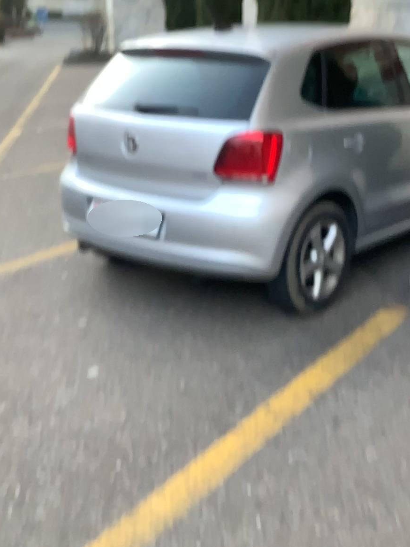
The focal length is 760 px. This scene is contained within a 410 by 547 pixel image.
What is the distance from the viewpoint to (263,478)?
8.45 ft

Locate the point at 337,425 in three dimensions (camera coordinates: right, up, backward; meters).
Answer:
(0.50, -0.58, -2.88)

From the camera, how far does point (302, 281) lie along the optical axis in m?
3.75

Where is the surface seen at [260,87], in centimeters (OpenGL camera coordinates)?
(26, 89, -359)

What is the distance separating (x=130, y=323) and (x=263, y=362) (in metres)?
0.80

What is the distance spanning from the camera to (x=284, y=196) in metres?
3.55

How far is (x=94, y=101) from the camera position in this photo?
13.1ft

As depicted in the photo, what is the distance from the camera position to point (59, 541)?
2327 mm

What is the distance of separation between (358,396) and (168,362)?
873 millimetres

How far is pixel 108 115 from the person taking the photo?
12.8 feet

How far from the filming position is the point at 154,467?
268 centimetres

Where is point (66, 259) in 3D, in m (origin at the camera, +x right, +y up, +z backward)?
(-0.85, 0.09, -4.71)

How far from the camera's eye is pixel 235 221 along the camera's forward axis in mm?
3500

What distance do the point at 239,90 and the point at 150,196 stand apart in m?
0.67

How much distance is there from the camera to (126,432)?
2.90 m
